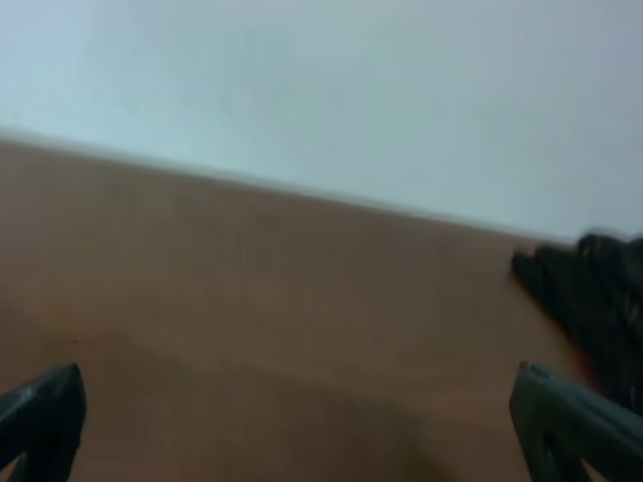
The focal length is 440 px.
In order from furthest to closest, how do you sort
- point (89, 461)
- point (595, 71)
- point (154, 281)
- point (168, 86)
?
point (168, 86) > point (595, 71) > point (154, 281) > point (89, 461)

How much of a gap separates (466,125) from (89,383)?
19.54 inches

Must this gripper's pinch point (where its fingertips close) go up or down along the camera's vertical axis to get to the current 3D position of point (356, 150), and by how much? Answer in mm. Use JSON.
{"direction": "up", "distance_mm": 155}

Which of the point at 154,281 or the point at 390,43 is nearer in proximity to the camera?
the point at 154,281

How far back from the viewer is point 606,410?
7.6cm

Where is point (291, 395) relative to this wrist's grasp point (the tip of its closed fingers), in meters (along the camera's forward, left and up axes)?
(0.220, 0.016, -0.078)

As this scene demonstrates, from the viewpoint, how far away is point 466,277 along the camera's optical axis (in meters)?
0.496

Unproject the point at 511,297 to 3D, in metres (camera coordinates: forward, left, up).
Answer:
(0.474, -0.201, -0.061)

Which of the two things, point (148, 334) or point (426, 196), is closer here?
point (148, 334)

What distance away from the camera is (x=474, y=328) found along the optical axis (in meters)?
0.418

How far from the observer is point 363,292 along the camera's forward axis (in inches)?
17.29

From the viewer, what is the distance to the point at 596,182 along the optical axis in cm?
57.0

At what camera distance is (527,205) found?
1.947 feet

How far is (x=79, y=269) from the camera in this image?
40.1cm

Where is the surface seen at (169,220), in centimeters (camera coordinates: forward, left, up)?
(50.8, 18.1, 2.5)

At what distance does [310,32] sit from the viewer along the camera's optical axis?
1.717 feet

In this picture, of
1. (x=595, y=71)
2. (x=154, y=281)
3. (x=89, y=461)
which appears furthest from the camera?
(x=595, y=71)

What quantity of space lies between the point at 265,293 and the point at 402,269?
0.163 metres

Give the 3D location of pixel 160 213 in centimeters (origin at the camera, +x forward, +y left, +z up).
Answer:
(51.8, 19.7, 3.3)

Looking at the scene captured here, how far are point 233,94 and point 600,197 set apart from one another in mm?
494

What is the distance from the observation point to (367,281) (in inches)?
17.99

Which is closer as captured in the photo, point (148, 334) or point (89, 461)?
point (89, 461)

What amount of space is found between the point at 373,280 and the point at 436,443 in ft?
0.624

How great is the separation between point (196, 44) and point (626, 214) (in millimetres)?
597

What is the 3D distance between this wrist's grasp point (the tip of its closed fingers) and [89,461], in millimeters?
222

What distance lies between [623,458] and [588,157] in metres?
0.584

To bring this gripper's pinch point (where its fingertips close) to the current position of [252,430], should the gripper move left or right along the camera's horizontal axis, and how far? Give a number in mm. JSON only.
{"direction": "left", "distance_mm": 40}
